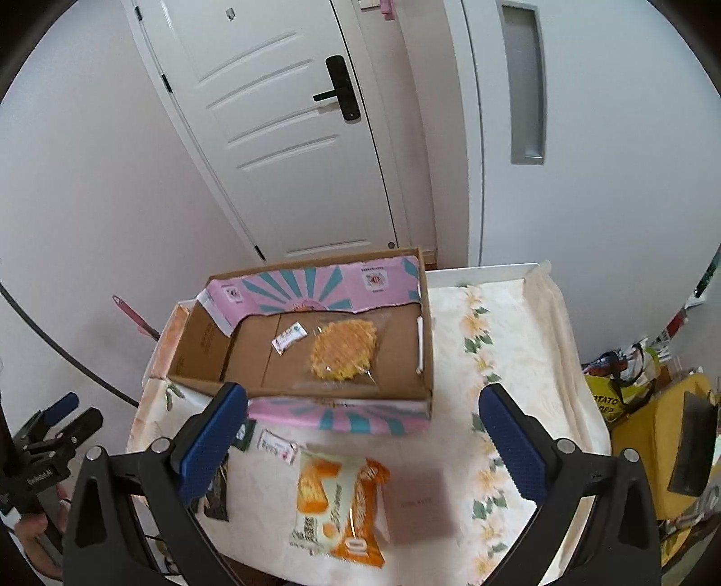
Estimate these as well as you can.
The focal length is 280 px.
Question: When painting this scene from back to front, would the pale flat packet at (421,507) be painted after the bagged yellow waffle?
Answer: yes

Question: Seen from the camera, in which direction would pushing the small white sachet at (288,337) sideways first bring it nearer to the pale flat packet at (421,507): left or right?
Answer: right

Question: In a depth map coloured red for near and blue for far, would the bagged yellow waffle be redder than the pale flat packet at (421,507)?
Answer: no

Question: From the camera's view, the space between the pale flat packet at (421,507) and the small white sachet at (288,337) lies on which side of the pale flat packet at (421,507), left or right?
Answer: left

